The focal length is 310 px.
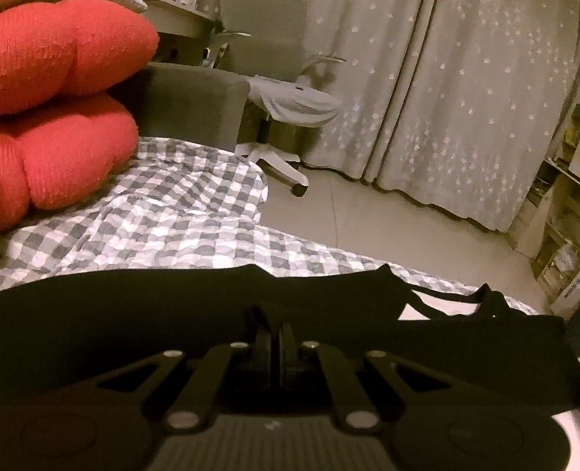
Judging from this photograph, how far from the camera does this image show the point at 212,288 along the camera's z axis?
196 millimetres

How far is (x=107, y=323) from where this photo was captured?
15.1 centimetres

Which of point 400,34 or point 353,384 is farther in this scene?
point 400,34

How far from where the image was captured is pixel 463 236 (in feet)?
5.256

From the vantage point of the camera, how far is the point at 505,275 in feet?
4.519

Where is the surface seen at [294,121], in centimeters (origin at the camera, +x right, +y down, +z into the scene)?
(2.1, -42.9, 109.8)

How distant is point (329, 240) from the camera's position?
1118 millimetres

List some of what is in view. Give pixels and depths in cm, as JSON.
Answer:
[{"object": "tiled floor before star-patterned curtains", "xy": [460, 94], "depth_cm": 140.8}, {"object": "black garment", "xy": [112, 318], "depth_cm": 15.4}, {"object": "grey-and-white checked cover", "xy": [153, 224], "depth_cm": 28.2}]

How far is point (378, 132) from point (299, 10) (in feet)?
2.598

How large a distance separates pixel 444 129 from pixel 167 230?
1.704 metres

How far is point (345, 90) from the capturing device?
150.0cm

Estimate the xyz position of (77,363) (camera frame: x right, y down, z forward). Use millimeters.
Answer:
(-117, 69, 128)

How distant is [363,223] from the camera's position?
1.322 m

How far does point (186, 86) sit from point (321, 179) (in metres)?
1.242

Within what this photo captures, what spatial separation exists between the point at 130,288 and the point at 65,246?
10.4 centimetres

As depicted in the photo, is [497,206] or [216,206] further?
[497,206]

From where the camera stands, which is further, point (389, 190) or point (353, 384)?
point (389, 190)

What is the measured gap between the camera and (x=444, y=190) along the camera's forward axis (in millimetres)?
1690
